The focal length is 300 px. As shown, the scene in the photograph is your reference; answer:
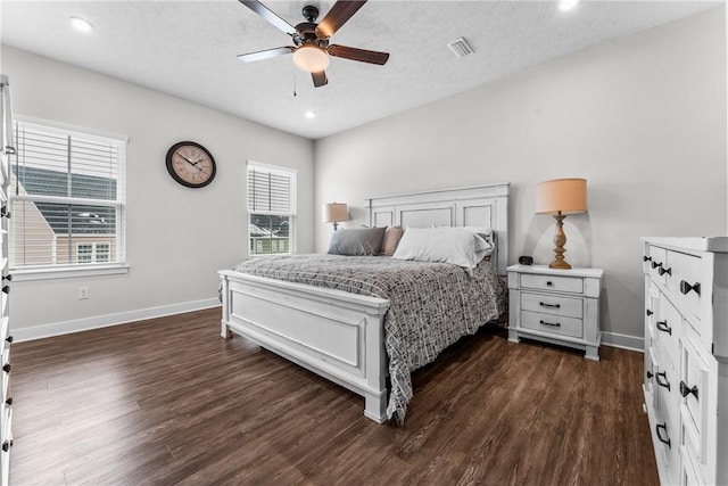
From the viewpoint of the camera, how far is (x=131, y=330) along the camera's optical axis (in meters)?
3.02

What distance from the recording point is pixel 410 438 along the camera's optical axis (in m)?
1.43

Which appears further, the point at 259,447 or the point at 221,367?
the point at 221,367

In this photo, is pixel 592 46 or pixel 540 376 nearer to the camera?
pixel 540 376

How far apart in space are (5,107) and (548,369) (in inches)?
130

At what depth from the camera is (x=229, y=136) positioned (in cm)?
412

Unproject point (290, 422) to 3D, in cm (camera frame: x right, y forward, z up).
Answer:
(-39, 157, -95)

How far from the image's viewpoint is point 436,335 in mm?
1943

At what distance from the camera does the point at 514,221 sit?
122 inches

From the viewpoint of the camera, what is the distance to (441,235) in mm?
2746

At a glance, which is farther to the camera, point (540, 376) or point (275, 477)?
point (540, 376)

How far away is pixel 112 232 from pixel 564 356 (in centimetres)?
459

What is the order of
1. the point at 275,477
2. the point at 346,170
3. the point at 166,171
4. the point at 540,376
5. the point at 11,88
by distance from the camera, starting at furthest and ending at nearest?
the point at 346,170 → the point at 166,171 → the point at 11,88 → the point at 540,376 → the point at 275,477

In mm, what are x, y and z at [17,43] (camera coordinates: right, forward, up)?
(-3055, 2609, 1756)

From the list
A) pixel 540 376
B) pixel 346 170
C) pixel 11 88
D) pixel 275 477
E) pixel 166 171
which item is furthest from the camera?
pixel 346 170

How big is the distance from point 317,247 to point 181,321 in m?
2.42

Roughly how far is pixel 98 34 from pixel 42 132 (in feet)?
3.77

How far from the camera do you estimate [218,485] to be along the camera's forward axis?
1178mm

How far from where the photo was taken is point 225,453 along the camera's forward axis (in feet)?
4.43

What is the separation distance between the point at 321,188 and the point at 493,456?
14.7 ft

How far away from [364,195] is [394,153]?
0.77 m

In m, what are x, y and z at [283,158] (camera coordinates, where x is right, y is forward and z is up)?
(-1.30, 4.79, 1.36)

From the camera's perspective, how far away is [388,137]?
13.8ft
